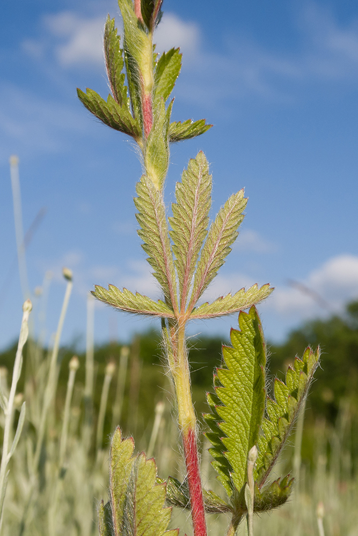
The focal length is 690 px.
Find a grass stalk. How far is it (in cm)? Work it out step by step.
Pixel: (52, 369)
Endpoints: (34, 470), (70, 271)
Span in pixels = √((70 - 34)² + (470 - 271)²) = 202 px
True span ≈ 11.2 cm
Depth = focal length × true span / span in pixels = 690 × 11.2 / 202 = 38.3 cm
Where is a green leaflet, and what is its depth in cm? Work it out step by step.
Pixel: (240, 397)
Endpoints: (230, 494), (253, 306)
Span in pixels = √((253 - 230)² + (494 - 306)²) = 189 px
True span ≈ 5.4 cm
Depth = focal length × true span / span in pixels = 690 × 5.4 / 189 = 19.7 cm
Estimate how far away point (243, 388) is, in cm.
19.6
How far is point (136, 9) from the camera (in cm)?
21.0
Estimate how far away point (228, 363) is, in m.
0.20
